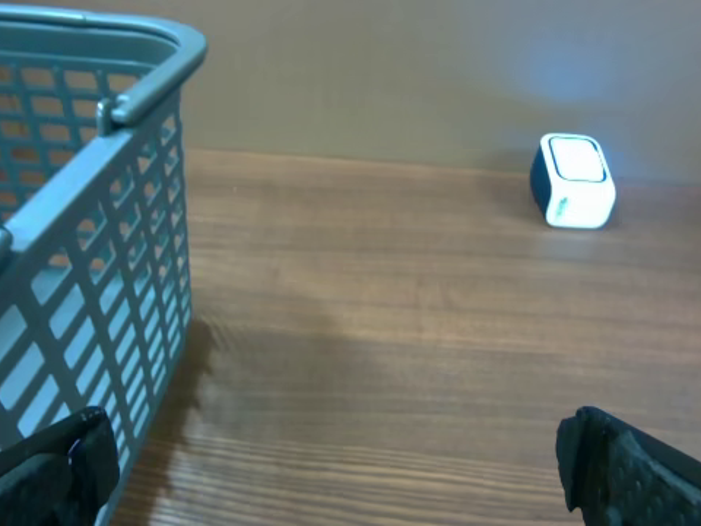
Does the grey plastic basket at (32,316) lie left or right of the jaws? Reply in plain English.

Left.

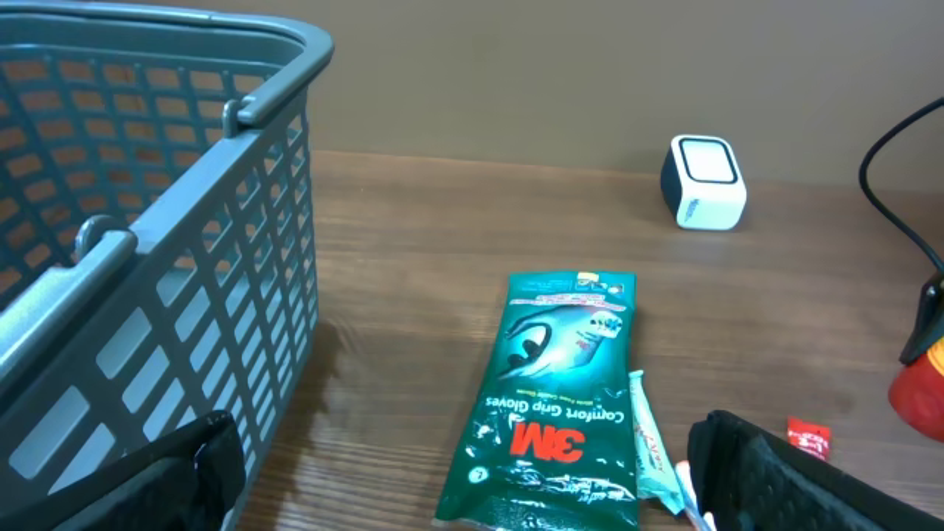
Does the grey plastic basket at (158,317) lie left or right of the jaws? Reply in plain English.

Left.

